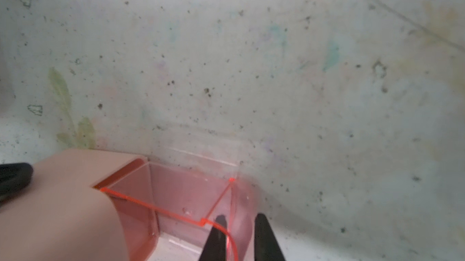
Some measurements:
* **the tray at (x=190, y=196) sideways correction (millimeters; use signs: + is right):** -25
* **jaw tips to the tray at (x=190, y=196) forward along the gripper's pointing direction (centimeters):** 2.2
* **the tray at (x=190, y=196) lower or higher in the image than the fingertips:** higher
